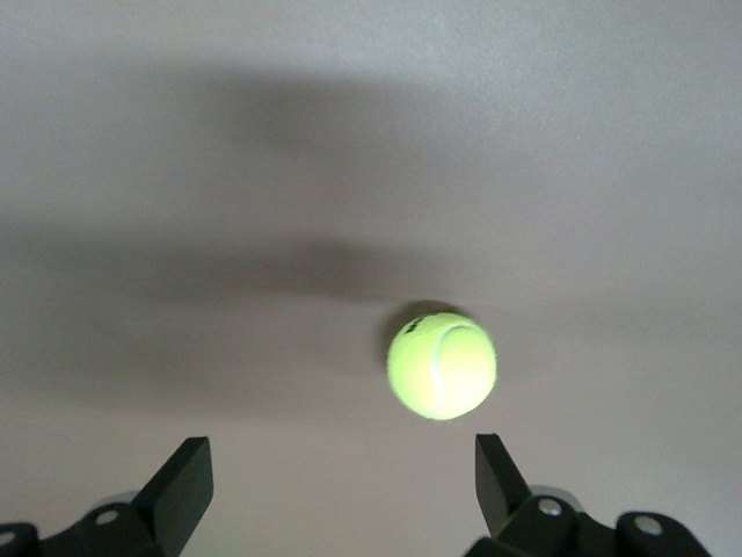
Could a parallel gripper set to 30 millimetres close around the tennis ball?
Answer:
No.
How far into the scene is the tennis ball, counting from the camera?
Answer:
Approximately 251 millimetres.
